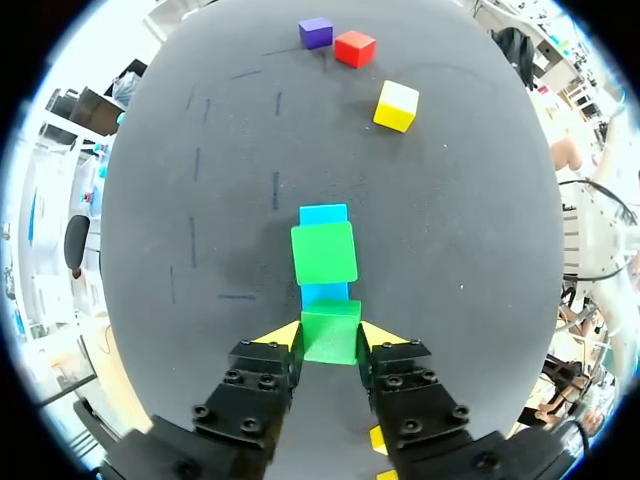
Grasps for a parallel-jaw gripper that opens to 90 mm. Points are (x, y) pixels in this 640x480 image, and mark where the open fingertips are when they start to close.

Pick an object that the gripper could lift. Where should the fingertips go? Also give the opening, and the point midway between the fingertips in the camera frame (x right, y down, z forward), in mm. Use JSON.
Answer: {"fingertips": [[285, 254], [367, 249]], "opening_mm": 52, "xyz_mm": [-2, 5, 132]}

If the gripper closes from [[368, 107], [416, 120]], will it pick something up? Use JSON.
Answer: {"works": true}

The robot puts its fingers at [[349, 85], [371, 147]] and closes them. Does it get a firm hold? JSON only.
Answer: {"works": false, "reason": "slips"}

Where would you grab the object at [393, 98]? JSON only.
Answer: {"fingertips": [[365, 102], [420, 121]]}

